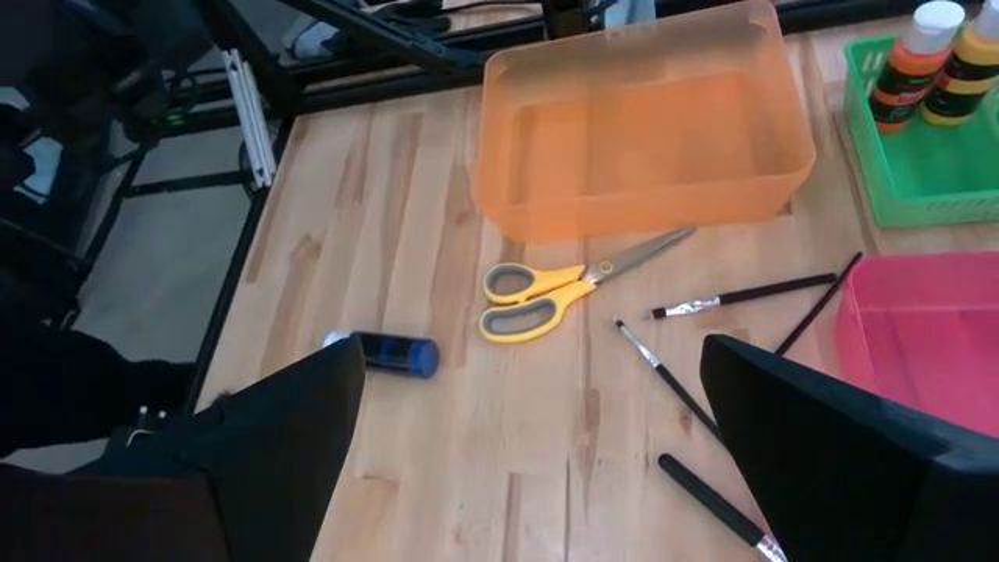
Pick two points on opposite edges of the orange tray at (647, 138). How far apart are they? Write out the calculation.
True size ≈ 25.7 cm
Edge pixels: (476, 167), (797, 101)
Size in pixels = √((797 − 476)² + (167 − 101)²) = 328 px
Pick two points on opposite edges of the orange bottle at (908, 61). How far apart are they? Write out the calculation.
True size ≈ 3.4 cm
Edge pixels: (891, 51), (934, 77)
Size in pixels = √((934 − 891)² + (77 − 51)²) = 50 px
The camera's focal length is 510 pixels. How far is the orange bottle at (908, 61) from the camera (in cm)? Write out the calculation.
Depth = focal length × true size ÷ size in pixels = 510 × 3.4 ÷ 50 = 34.7 cm
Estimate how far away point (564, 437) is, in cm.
38.0
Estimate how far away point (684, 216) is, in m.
0.410
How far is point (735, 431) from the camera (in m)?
0.096
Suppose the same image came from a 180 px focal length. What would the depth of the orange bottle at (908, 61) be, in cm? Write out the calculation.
Depth = focal length × true size ÷ size in pixels = 180 × 3.4 ÷ 50 = 12.2 cm
